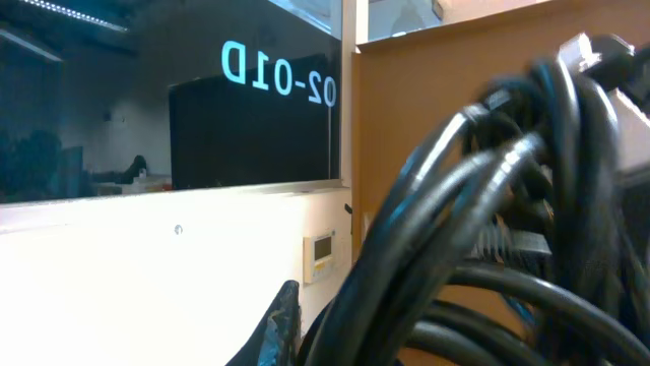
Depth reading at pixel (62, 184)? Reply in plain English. The camera sees pixel (62, 184) at a depth of 45.9 cm.
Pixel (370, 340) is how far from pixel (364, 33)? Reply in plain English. From pixel (364, 33) to pixel (370, 340) it is 109.4 cm.
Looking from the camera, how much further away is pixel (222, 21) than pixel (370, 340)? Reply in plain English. The range offset of pixel (222, 21) beyond pixel (370, 340) is 60.7 cm.
